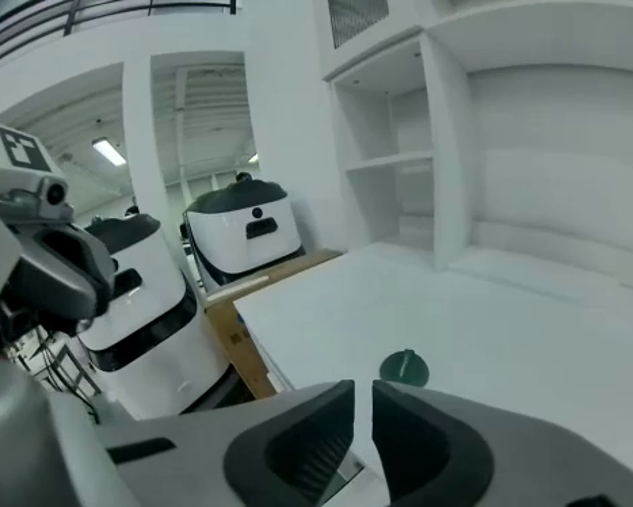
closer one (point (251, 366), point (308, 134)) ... Point (251, 366).
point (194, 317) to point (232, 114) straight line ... 144.7 inches.
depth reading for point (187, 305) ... 33.5 inches.
